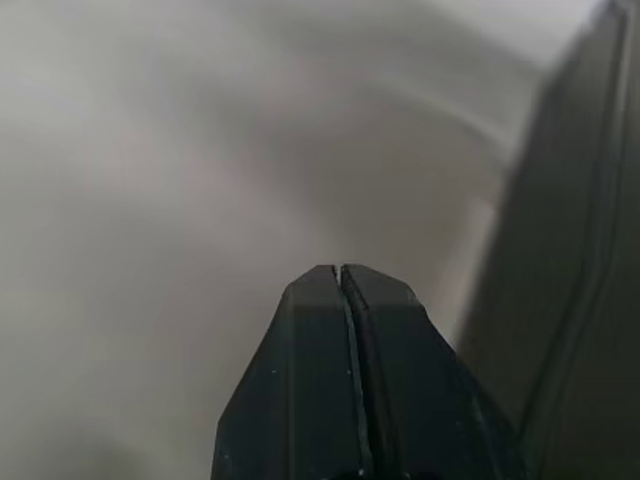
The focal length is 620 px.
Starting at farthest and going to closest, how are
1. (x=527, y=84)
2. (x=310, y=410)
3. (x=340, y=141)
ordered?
(x=527, y=84) → (x=340, y=141) → (x=310, y=410)

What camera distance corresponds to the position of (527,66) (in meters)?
0.280

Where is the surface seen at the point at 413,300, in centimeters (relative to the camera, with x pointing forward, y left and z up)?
(8.0, -1.2, -0.8)

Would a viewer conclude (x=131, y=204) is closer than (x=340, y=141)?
Yes

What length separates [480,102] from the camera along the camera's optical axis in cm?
24.6

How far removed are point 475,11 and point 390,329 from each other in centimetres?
26.9

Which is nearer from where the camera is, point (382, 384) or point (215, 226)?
point (382, 384)

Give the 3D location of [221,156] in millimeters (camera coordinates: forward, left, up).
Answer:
(181, 29, 25)

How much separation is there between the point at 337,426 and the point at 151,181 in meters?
0.121

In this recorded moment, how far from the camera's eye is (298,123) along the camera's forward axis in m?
0.202

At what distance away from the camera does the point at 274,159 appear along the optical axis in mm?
187

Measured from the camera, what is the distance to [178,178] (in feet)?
0.560

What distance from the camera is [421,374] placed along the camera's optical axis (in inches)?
2.61

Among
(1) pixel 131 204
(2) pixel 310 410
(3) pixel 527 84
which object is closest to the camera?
(2) pixel 310 410

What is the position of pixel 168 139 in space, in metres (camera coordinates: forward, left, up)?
(0.179, 0.044, 0.030)

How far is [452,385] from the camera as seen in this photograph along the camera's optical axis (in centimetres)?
6.6

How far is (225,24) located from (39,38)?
0.218 feet

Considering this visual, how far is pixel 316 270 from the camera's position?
0.305ft

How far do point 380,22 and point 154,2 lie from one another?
3.78 inches

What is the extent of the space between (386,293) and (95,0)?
18.1cm

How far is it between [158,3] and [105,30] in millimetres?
28

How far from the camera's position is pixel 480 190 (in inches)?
8.18

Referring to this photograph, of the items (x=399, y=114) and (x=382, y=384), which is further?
(x=399, y=114)
